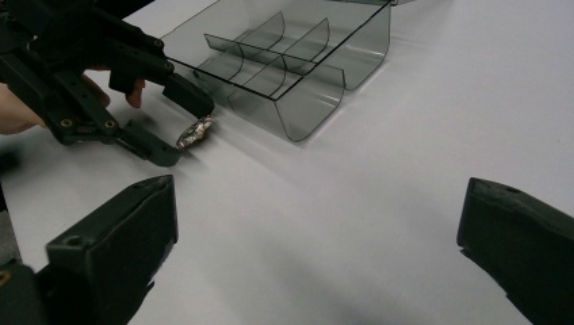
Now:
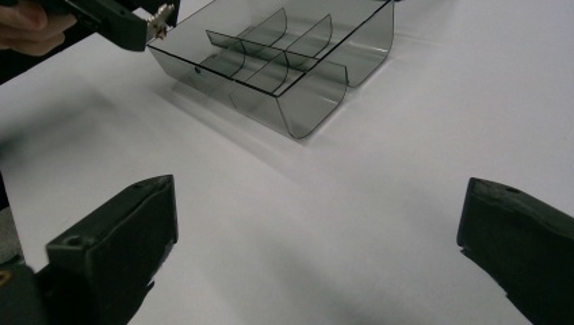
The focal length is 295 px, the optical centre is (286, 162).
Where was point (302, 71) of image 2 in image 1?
[300, 74]
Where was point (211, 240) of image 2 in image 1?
[210, 242]
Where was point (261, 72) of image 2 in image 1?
[259, 75]
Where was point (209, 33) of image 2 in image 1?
[207, 36]
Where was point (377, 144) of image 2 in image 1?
[374, 146]
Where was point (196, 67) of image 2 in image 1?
[195, 70]
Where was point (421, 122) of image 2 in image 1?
[418, 124]
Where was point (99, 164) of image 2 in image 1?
[97, 167]
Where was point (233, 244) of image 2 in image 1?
[232, 246]
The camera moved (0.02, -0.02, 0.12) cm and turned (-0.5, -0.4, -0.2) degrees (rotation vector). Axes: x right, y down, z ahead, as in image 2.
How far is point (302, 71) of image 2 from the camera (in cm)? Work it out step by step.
Same point in image 1: (300, 74)
Lens distortion: small
Without the rotation = (300, 74) rotated by (0.5, 0.4, 0.2) degrees = (302, 71)
Disparity in x = 302 − 302 = 0 px, too small to triangulate
Estimated depth ≈ 24.1 cm
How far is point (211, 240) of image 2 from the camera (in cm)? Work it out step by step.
Same point in image 1: (210, 242)
Lens distortion: small
Without the rotation = (210, 242) rotated by (0.5, 0.4, 0.2) degrees = (212, 239)
Disparity in x = 212 − 211 = 1 px, too small to triangulate
Estimated depth ≈ 17.4 cm
